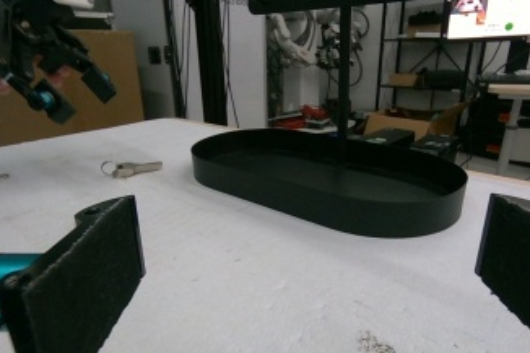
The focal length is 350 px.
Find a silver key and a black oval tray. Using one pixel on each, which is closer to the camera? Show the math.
Silver key: at (125, 169), depth ≈ 40.6 cm
Black oval tray: at (371, 191), depth ≈ 34.7 cm
Comparison: 34.7 < 40.6
Answer: black oval tray
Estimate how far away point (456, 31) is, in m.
1.468
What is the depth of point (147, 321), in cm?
19.1
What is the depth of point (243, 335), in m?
0.180
